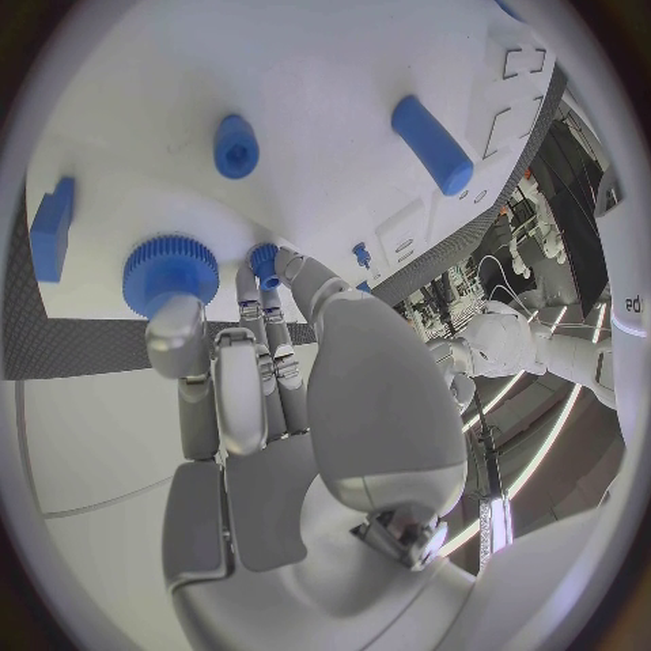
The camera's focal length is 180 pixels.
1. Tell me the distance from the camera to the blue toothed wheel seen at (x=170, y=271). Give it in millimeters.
77 mm
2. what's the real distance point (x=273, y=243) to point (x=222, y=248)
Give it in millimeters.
36 mm
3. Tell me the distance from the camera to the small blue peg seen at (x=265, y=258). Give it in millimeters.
117 mm
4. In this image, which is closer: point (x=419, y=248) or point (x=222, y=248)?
point (x=222, y=248)
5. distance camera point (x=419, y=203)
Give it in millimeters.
151 mm
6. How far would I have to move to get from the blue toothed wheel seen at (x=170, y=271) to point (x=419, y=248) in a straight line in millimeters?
292 mm
